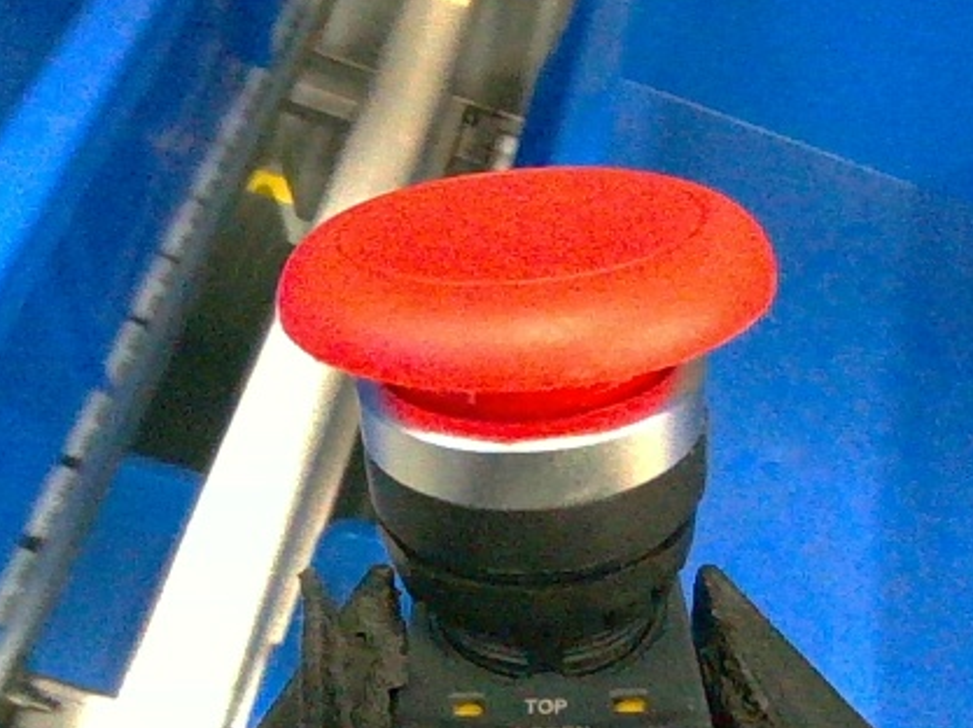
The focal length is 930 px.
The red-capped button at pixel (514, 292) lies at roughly 67mm from the camera.
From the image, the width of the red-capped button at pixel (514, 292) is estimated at 39mm.
